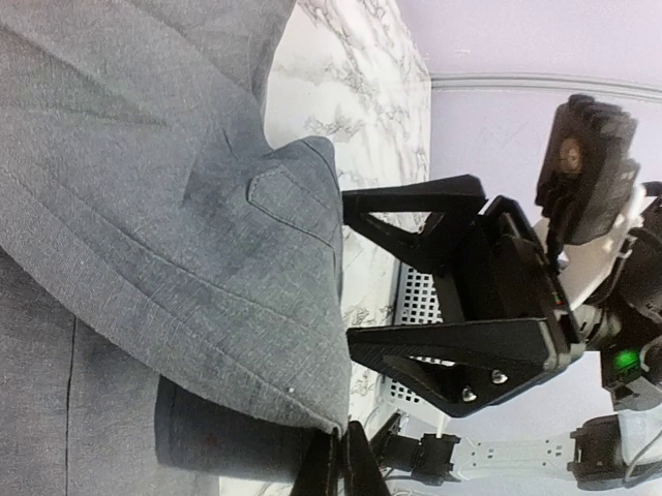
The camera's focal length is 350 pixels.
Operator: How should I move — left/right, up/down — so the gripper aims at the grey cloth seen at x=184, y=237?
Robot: Left 56 mm and up 44 mm
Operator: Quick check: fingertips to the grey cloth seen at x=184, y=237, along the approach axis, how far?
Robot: 46 mm
